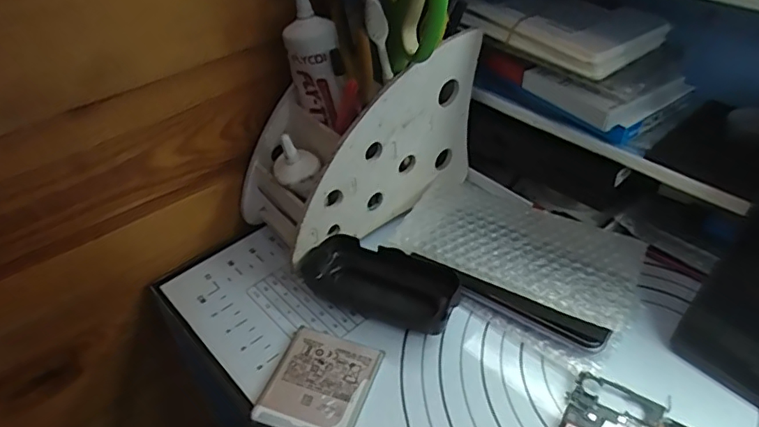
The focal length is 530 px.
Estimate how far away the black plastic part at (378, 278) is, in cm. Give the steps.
Edge pixels: (301, 258), (455, 306)
Real size ≈ 11.7 cm
Apparent size = √((455 − 301)² + (306 − 258)²) = 161 px
Distance from the camera = focal length × real size ÷ apparent size = 530 × 11.7 ÷ 161 = 38.5 cm
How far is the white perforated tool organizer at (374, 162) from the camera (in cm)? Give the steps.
Edge pixels: (241, 196), (470, 100)
Real size ≈ 19.5 cm
Apparent size = √((470 − 241)² + (196 − 100)²) = 248 px
Distance from the camera = focal length × real size ÷ apparent size = 530 × 19.5 ÷ 248 = 41.7 cm
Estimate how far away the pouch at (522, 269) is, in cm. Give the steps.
Edge pixels: (400, 223), (637, 302)
Real size ≈ 18.5 cm
Apparent size = √((637 − 400)² + (302 − 223)²) = 250 px
Distance from the camera = focal length × real size ÷ apparent size = 530 × 18.5 ÷ 250 = 39.2 cm
